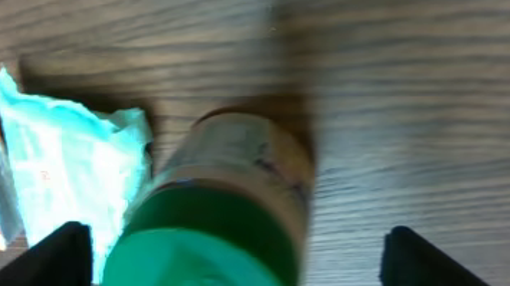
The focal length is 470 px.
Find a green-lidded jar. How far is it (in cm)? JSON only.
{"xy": [203, 265], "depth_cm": 14.4}
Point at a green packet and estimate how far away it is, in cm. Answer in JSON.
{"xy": [78, 148], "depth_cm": 20.6}
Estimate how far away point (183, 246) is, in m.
0.143
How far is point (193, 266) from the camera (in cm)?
14.5
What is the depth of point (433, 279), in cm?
7.1
